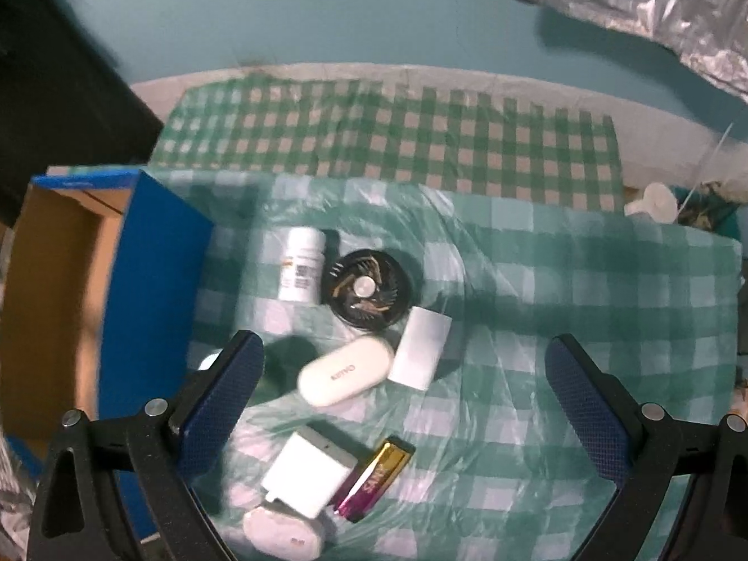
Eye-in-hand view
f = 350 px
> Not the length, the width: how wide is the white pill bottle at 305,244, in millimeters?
I'd estimate 32 millimeters.
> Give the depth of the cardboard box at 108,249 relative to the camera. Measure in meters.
I'd say 0.299 meters.
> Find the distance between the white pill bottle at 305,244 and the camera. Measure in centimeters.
It's roughly 25.6 centimeters from the lens.
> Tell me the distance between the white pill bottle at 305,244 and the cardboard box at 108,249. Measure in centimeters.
The distance is about 27.5 centimeters.
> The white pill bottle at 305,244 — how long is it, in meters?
Somewhere around 0.058 meters.
